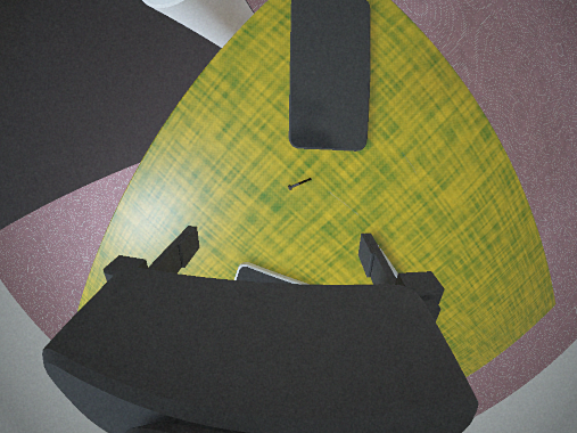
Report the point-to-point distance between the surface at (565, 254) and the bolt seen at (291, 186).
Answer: The bolt seen at (291, 186) lies at a distance from the surface at (565, 254) of about 2.394m.
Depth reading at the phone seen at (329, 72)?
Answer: Relative to the camera, the phone seen at (329, 72) sits at a depth of 0.206m.
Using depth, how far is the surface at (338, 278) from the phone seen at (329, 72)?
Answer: distance from the surface at (338, 278) to the phone seen at (329, 72) is roughly 0.229m
